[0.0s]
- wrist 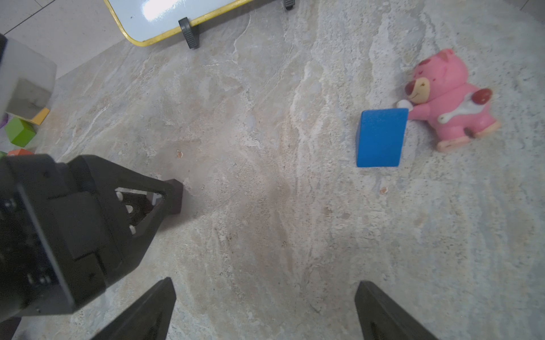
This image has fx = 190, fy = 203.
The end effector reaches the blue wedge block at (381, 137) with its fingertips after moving 88 mm to the right, 50 mm up and 82 mm forward.
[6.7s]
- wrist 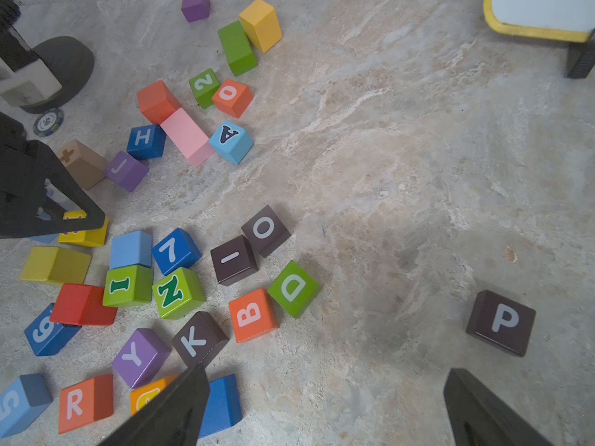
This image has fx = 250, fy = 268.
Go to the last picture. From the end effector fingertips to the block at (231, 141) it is 220 mm.
